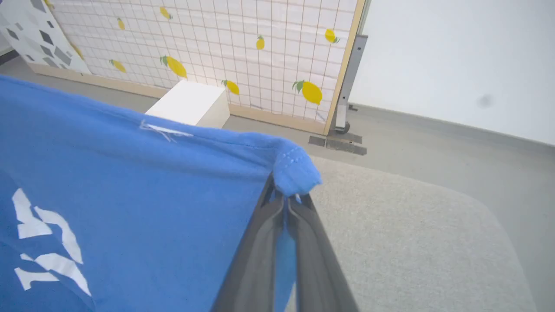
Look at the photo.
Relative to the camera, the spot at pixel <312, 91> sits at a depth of 72.2 cm.
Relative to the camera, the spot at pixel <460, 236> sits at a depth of 29.9 cm.
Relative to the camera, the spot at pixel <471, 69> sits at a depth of 66.1 cm.
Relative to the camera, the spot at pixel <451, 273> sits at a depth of 26.7 cm.
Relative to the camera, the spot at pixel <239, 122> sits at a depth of 88.4 cm.
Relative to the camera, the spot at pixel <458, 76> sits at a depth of 68.9 cm.
